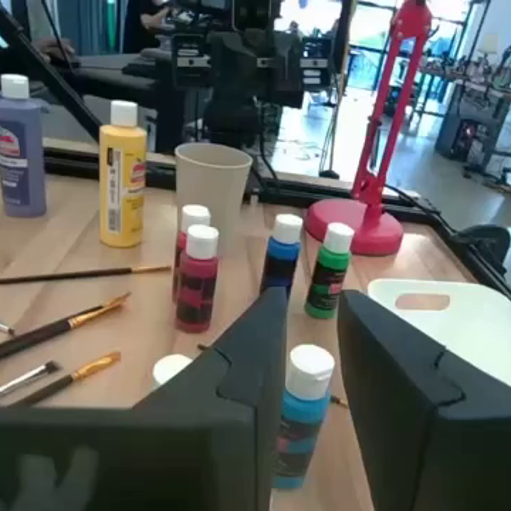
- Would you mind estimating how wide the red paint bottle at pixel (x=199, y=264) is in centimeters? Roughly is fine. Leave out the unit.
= 3
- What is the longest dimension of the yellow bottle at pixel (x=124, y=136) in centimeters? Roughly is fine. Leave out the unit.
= 16
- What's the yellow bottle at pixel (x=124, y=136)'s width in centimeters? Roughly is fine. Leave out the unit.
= 4
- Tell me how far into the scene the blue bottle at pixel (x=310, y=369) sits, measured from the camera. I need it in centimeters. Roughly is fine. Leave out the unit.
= 26
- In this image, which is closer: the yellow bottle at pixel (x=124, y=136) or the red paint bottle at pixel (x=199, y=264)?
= red paint bottle
